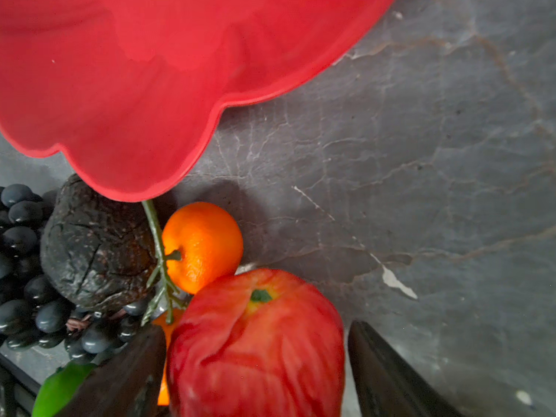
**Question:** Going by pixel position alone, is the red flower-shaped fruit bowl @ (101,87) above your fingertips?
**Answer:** yes

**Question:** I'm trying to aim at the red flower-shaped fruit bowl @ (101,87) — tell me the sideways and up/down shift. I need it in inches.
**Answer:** 3.5 in left / 2.9 in up

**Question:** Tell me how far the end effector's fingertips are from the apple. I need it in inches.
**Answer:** approximately 0.9 in

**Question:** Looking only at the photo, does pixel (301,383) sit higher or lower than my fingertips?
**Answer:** lower

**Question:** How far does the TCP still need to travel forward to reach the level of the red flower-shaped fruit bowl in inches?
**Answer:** approximately 3.8 in

